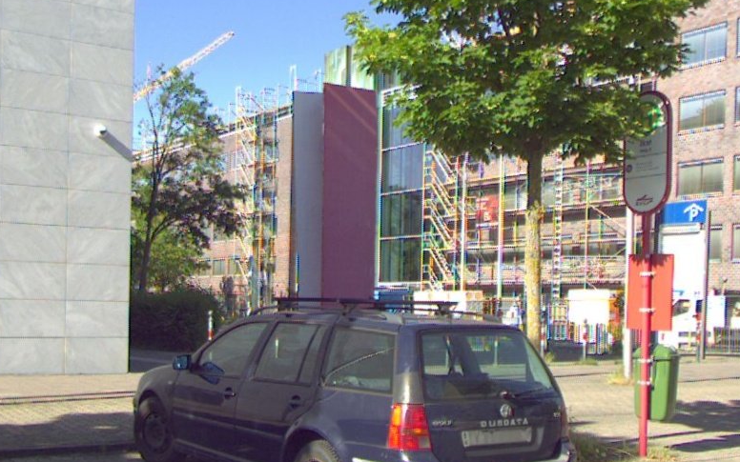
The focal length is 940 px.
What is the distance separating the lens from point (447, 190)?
62.7 m

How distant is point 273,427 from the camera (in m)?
6.54

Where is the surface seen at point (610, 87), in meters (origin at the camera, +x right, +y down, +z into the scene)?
(2.14, -1.24, 8.96)

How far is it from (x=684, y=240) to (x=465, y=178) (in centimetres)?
3418

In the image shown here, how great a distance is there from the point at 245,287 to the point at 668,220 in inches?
1829

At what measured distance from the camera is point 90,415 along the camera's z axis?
9.38 metres

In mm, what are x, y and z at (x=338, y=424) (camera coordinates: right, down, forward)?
(-212, 1189, 5966)

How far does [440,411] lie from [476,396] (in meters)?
0.35

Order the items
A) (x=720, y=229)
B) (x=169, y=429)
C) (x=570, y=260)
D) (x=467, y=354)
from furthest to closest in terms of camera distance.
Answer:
(x=570, y=260) > (x=720, y=229) > (x=169, y=429) > (x=467, y=354)

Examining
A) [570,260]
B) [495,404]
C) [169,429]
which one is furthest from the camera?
[570,260]

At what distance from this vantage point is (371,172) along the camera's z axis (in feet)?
87.4

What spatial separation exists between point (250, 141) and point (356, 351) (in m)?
73.8

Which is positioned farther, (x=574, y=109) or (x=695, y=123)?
(x=695, y=123)

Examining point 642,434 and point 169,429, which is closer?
point 169,429

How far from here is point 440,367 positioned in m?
6.86

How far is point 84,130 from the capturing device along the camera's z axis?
15.4 metres

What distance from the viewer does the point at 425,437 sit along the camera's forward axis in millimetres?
5692

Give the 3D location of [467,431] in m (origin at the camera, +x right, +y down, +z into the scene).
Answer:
(0.59, 1.20, 5.86)

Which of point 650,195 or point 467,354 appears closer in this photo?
point 467,354

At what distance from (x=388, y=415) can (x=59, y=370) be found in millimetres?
9282

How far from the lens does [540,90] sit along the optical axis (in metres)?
8.65

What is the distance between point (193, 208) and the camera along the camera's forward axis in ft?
172

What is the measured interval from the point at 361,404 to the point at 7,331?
10516 mm
